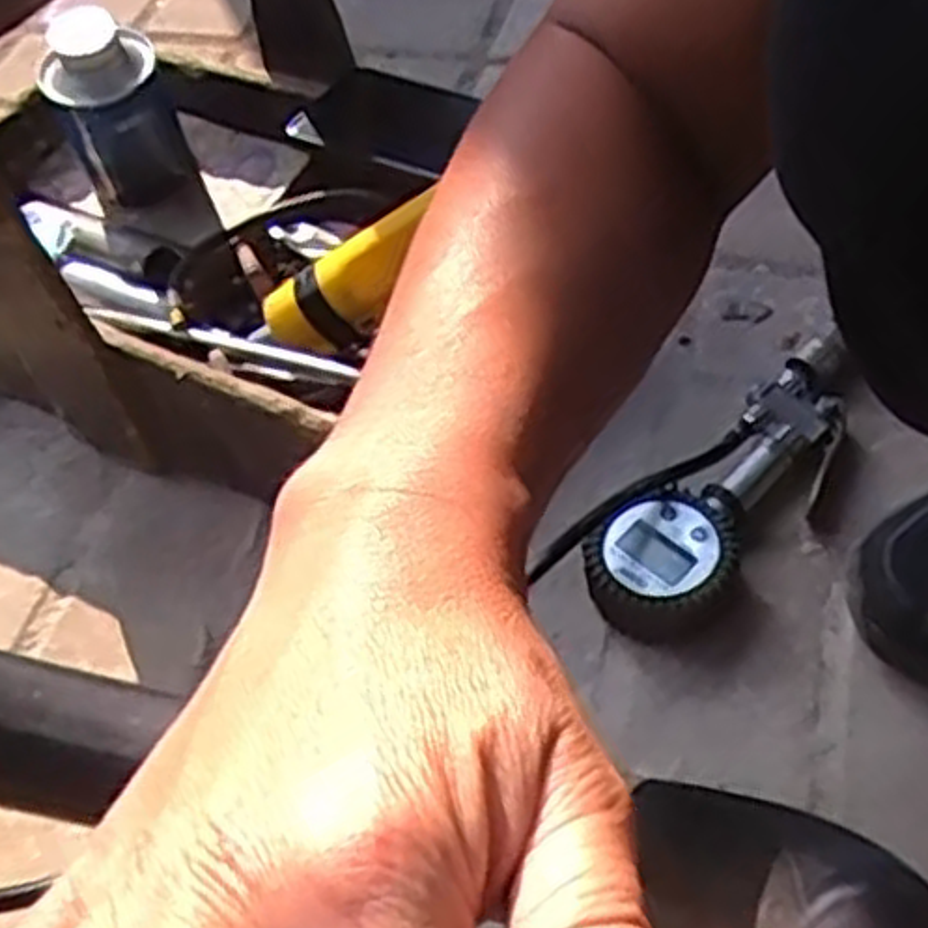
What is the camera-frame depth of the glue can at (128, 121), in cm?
70.7
